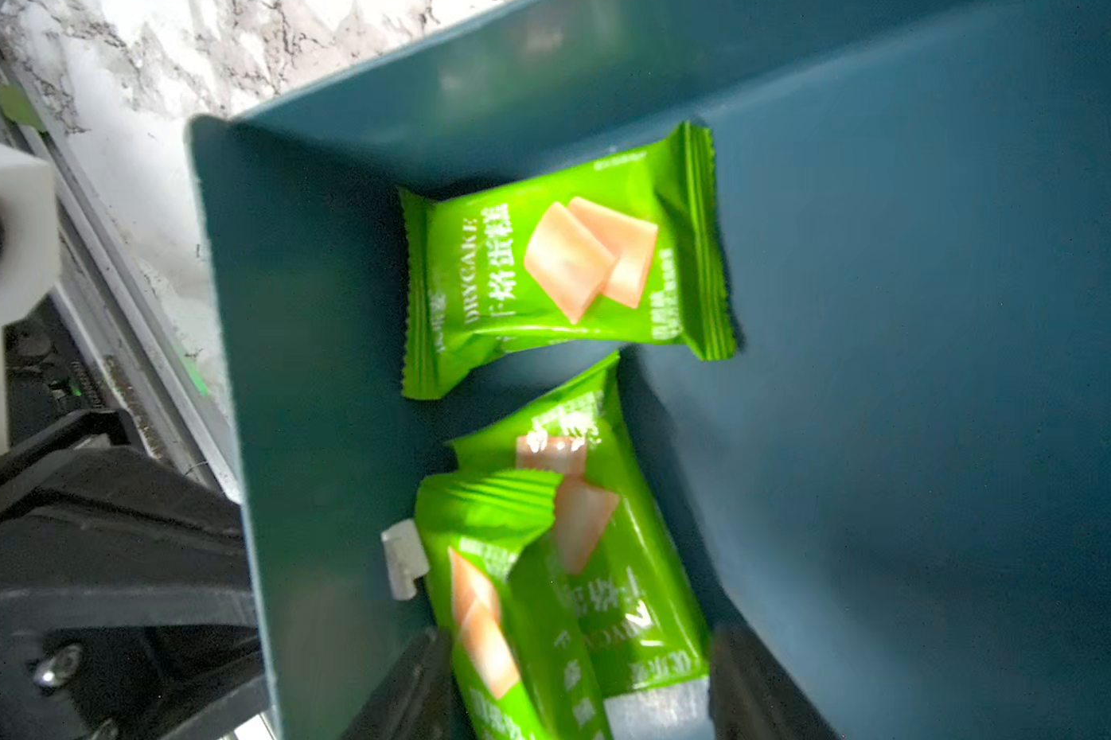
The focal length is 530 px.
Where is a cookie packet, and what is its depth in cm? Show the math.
Position in the image: (577, 253)
Edges: (410, 281), (718, 239)
Size in pixels = sqrt((718 - 410)**2 + (281 - 239)**2) = 311 px
Physical size ~ 8.0 cm
Distance from the camera = focal length * physical size / size in pixels = 530 * 8.0 / 311 = 13.6 cm
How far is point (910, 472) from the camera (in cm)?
11.8
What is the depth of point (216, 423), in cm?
29.4
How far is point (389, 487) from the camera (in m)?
0.128
